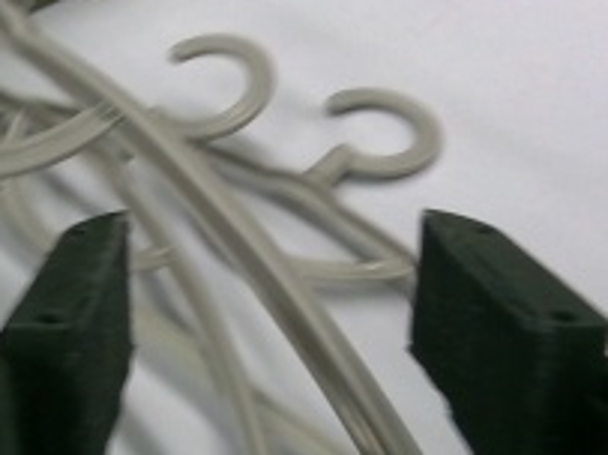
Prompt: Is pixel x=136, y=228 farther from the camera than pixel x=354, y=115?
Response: No

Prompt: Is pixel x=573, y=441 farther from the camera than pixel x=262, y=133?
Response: No

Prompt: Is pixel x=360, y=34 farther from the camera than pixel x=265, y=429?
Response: Yes

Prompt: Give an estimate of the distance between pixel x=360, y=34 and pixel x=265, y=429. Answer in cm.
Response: 24.7 cm or so.

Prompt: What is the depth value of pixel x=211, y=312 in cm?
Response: Its depth is about 25.1 cm.

